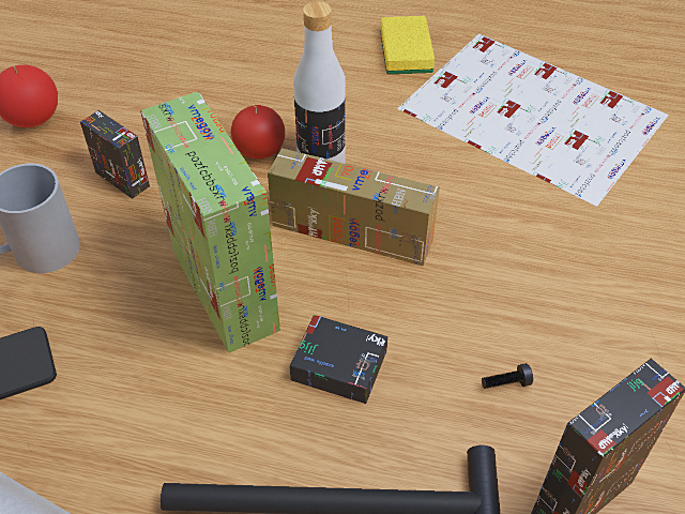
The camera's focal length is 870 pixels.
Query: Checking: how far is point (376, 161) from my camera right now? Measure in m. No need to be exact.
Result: 1.10
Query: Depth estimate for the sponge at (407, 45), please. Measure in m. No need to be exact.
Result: 1.22
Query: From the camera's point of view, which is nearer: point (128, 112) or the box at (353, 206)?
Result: box at (353, 206)
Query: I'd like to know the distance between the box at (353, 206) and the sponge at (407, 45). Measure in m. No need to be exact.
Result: 0.36
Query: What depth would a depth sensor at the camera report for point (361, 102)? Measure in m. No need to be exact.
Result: 1.18
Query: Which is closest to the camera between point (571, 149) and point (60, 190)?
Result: point (60, 190)
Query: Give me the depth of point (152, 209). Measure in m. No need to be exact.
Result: 1.05
